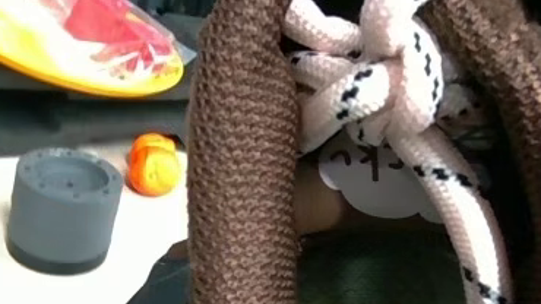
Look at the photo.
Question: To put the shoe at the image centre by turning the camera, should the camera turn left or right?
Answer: right

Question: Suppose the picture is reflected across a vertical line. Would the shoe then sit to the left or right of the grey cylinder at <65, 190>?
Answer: left

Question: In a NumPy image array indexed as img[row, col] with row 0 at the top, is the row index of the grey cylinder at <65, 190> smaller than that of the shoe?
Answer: yes

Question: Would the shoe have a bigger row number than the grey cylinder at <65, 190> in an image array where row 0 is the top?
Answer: yes

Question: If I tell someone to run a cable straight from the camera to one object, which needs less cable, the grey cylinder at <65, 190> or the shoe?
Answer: the shoe

